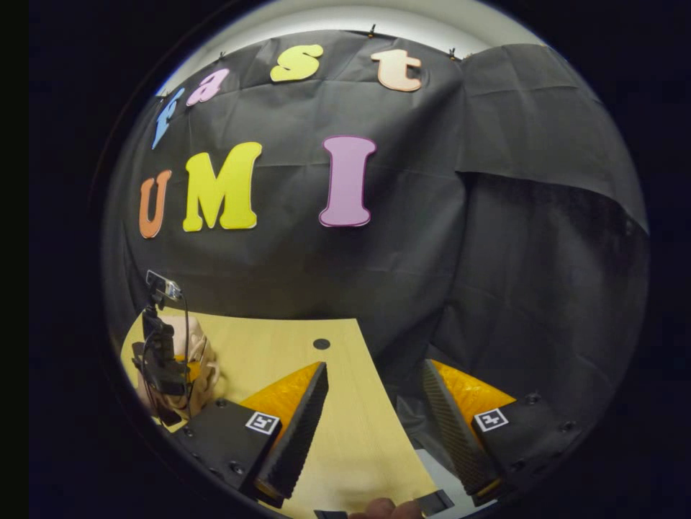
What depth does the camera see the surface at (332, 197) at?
Roughly 742 mm.
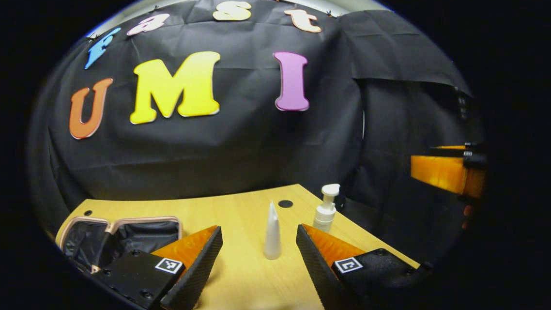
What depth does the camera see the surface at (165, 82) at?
Roughly 375 mm.
